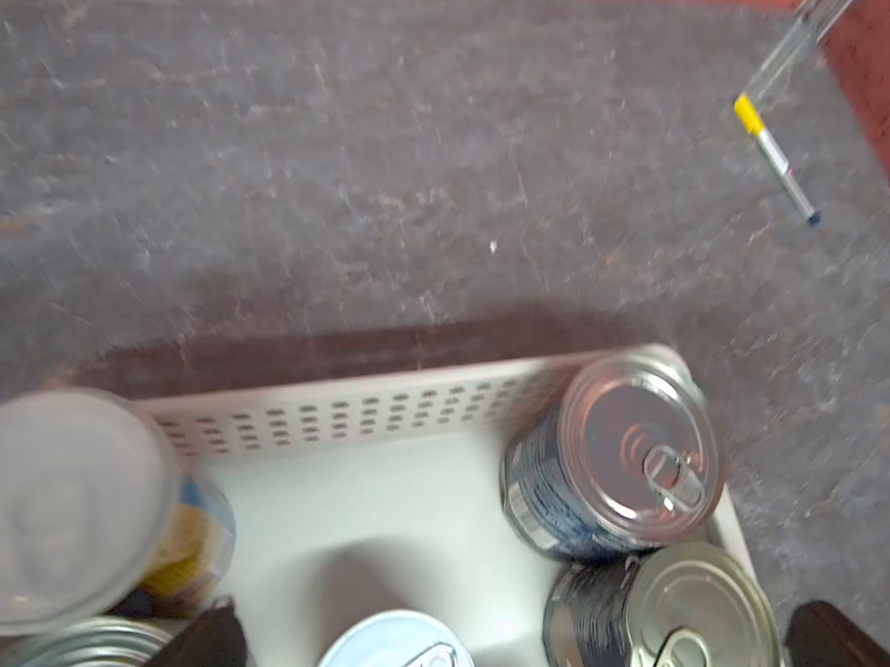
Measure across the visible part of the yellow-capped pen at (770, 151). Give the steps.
Actual size ≈ 14.4 cm
Opposite edges: (738, 98), (815, 225)
Apparent size = sqrt((815 - 738)^2 + (225 - 98)^2) = 149 px
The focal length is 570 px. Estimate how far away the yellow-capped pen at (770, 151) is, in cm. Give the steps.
Depth = focal length * actual size / apparent size = 570 * 14.4 / 149 = 55.1 cm
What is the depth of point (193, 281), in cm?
35.2
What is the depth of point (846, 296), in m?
0.517
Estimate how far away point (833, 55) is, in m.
0.706
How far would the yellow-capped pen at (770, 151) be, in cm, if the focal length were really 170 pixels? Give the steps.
Depth = focal length * actual size / apparent size = 170 * 14.4 / 149 = 16.4 cm
